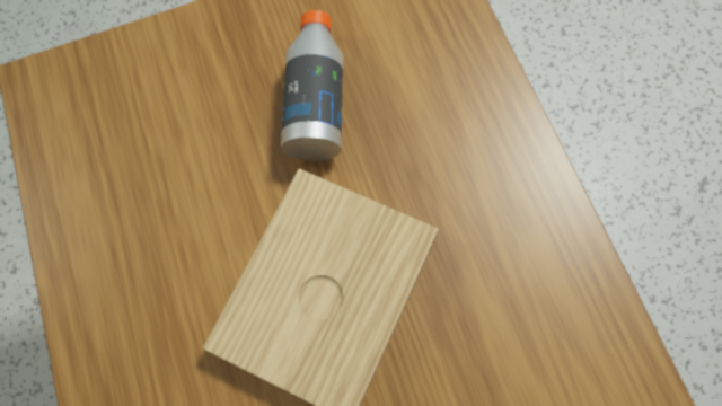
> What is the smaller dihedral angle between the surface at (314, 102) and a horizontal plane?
about 11 deg
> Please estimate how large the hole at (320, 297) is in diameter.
about 3.9 cm
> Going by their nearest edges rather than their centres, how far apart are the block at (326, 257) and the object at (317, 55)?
about 1.8 cm
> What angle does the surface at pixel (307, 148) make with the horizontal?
about 90 deg
